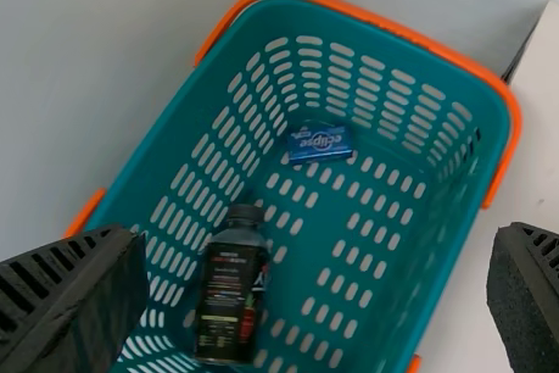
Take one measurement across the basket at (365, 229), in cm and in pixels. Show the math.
True size ≈ 25.3 cm
Edge pixels: (123, 170), (433, 307)
Size in pixels = √((433 - 123)² + (307 - 170)²) = 339 px
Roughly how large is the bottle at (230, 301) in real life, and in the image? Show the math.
True size ≈ 16.0 cm
Edge pixels: (222, 362), (244, 205)
Size in pixels = √((244 - 222)² + (362 - 205)²) = 159 px
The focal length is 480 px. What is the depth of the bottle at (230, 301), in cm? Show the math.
Depth = focal length · true size / size in pixels = 480 · 16.0 / 159 = 48.3 cm
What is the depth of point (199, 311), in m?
0.470
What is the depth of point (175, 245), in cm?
46.9
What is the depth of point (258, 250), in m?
0.489
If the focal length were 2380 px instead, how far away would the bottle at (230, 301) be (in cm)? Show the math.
Depth = focal length · true size / size in pixels = 2380 · 16.0 / 159 = 239.5 cm
